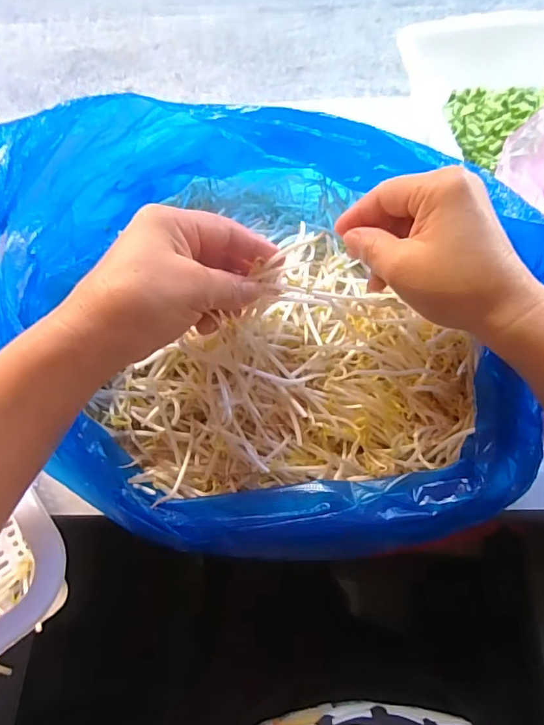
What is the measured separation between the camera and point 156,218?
0.887 feet

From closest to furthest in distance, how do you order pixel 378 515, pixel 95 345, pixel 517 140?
pixel 95 345, pixel 378 515, pixel 517 140

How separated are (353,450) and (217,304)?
0.458ft

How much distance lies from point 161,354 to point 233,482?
106 mm

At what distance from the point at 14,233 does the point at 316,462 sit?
0.899 ft

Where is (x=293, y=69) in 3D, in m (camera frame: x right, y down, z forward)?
(0.109, -1.342, 2.394)

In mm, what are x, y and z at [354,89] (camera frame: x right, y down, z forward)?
(387, -1233, 2335)

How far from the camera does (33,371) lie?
23.6cm

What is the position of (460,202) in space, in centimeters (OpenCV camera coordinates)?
(9.6, -7.9, 24.8)

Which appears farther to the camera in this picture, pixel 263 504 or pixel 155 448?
pixel 155 448

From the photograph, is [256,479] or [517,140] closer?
[256,479]

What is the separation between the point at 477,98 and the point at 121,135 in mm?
518

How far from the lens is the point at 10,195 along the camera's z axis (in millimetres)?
316

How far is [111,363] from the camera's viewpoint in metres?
0.26

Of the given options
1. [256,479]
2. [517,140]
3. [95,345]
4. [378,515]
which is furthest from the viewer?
[517,140]

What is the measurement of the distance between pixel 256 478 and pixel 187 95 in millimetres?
2474

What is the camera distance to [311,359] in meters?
0.35

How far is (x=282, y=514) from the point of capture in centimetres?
29.8

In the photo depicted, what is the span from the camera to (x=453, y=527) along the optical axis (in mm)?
305

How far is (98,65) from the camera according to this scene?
2511mm

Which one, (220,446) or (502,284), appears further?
(220,446)

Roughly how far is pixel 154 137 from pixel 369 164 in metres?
0.17

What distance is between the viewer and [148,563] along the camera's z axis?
1.732 ft
